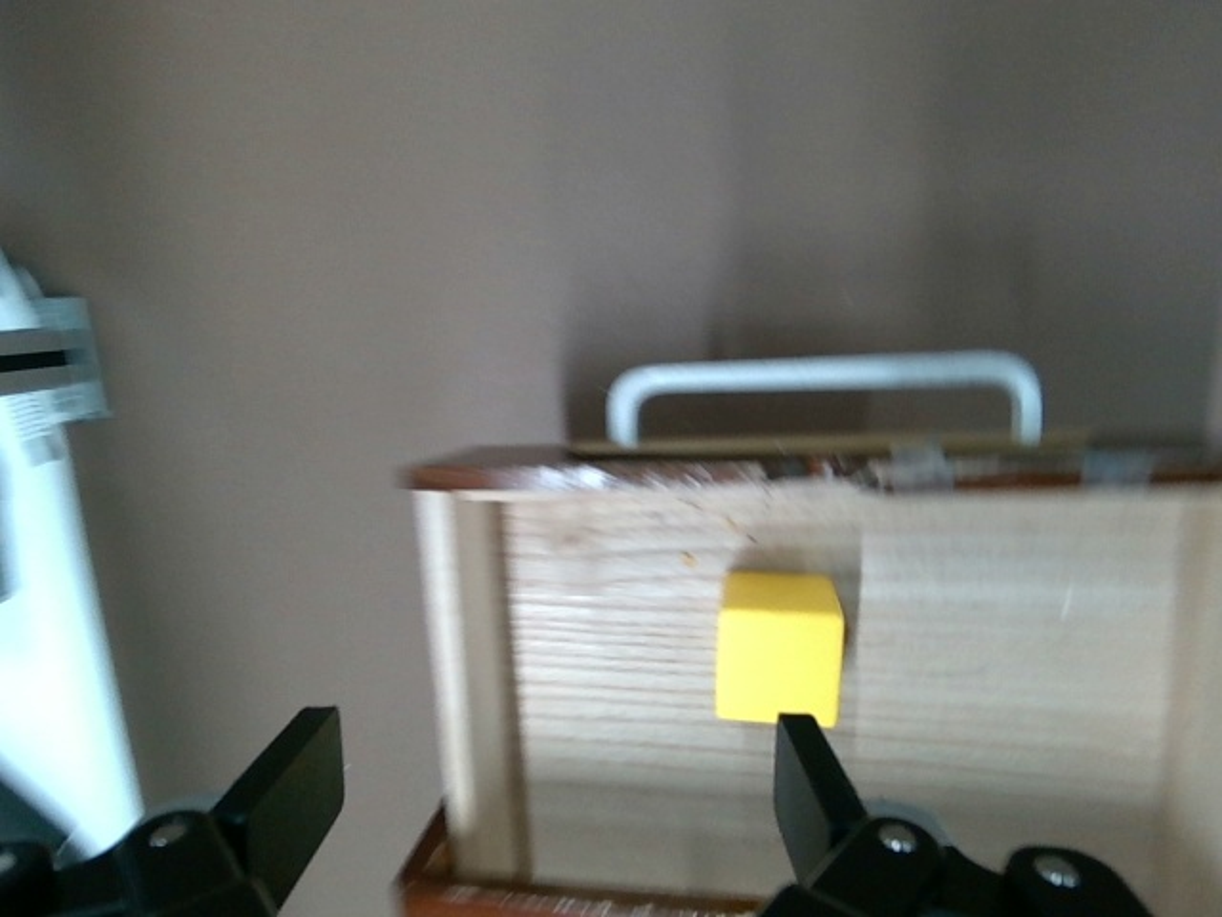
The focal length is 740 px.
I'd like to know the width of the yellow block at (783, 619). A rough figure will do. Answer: about 2 in
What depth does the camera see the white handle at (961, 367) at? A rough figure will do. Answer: about 11 in
